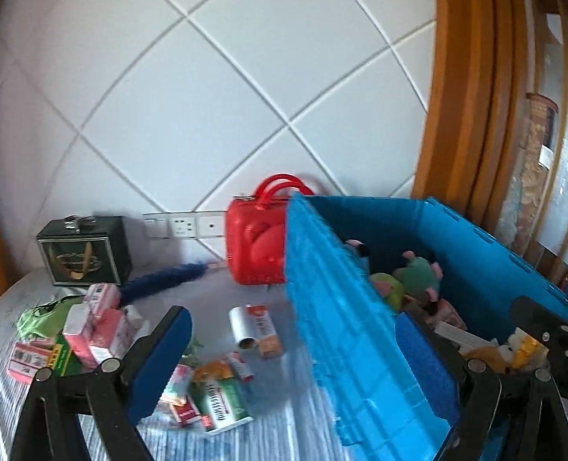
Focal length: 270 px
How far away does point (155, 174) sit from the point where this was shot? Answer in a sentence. Looking through the camera, point (155, 174) is about 0.67 m away.
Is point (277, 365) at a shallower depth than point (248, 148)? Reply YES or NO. YES
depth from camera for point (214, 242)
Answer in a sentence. Point (214, 242) has a depth from the camera of 0.80 m.
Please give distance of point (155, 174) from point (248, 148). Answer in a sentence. The segment joining point (155, 174) and point (248, 148) has a length of 0.27 m.
